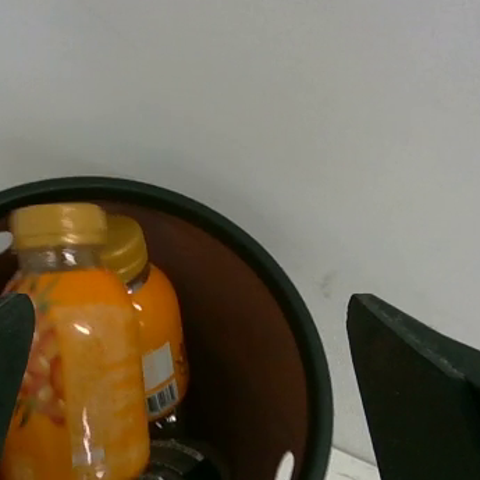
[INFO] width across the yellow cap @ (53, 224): 17 millimeters
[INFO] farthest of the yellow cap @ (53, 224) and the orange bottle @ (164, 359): the orange bottle
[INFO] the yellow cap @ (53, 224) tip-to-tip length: 39 millimeters
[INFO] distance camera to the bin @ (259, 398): 280 millimeters
